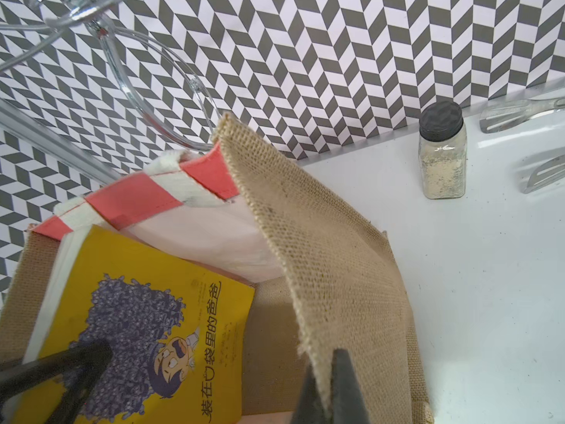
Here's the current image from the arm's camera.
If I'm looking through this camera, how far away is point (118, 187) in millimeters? 191 mm
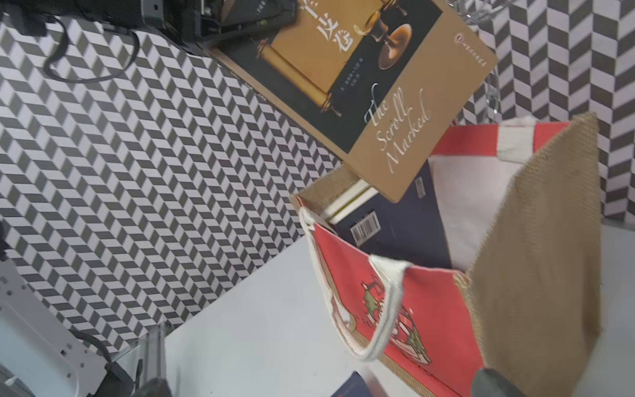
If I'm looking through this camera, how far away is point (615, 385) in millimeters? 309 mm
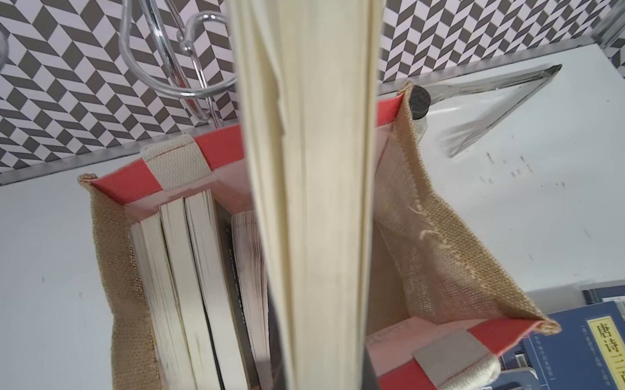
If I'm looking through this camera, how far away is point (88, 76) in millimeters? 406 mm
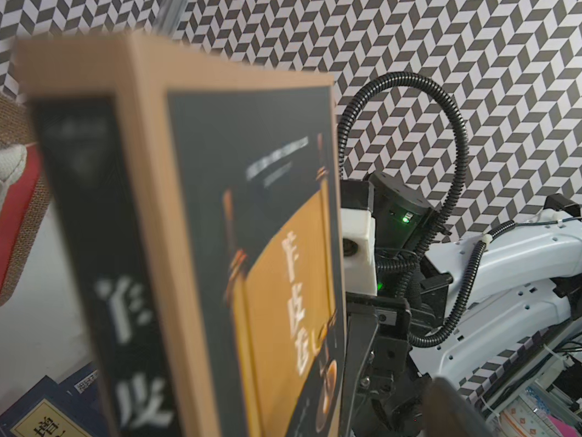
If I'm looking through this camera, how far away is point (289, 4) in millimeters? 751 mm
